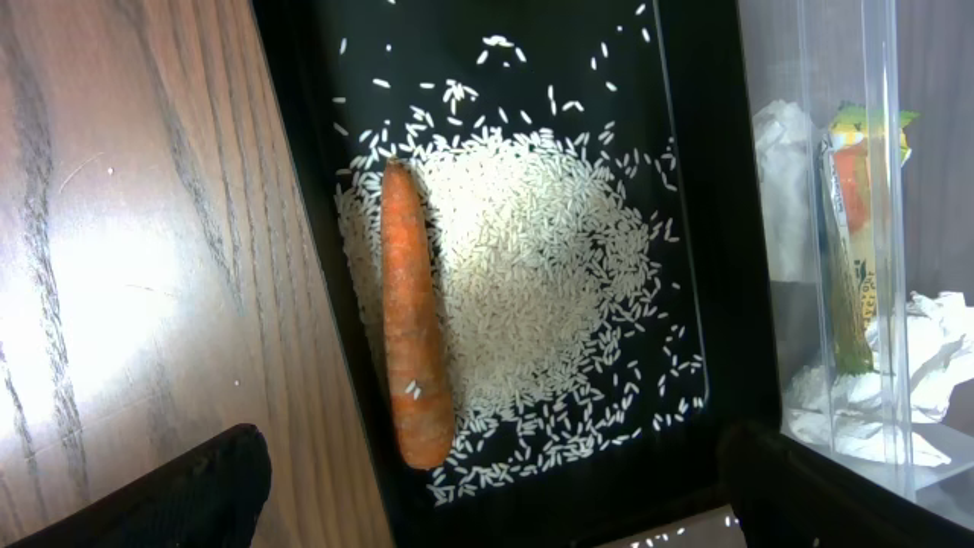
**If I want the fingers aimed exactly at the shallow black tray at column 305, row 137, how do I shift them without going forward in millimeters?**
Adjust 76 mm left and 33 mm up.

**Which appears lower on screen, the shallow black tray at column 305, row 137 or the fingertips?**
The fingertips are lower in the 2D image.

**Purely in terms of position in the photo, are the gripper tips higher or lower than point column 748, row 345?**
The gripper tips are lower in the photo.

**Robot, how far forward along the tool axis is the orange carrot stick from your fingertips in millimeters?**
The orange carrot stick: 104 mm.

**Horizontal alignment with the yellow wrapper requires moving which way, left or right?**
Right.

